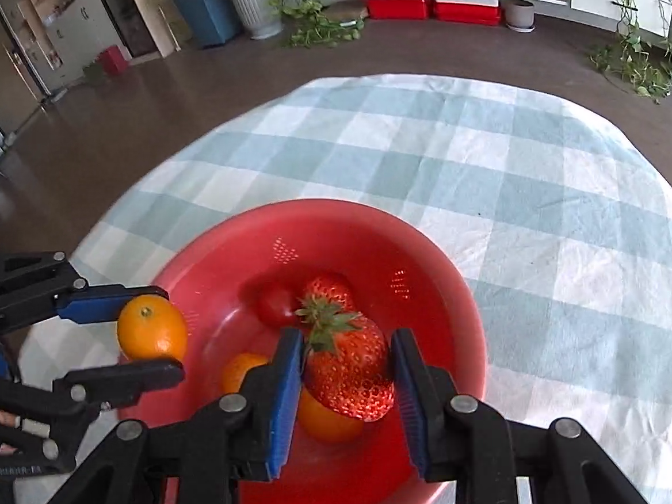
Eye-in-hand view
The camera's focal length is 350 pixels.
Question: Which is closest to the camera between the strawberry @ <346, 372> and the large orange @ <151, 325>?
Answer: Should be the strawberry.

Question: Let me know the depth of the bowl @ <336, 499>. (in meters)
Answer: The bowl @ <336, 499> sits about 0.137 m away.

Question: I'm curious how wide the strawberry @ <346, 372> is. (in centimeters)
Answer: About 2.7 cm, judging by the image.

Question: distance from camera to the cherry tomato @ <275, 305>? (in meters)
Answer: That's 0.214 m.

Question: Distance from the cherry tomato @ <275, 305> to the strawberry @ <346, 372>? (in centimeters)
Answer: Around 11.5 cm.

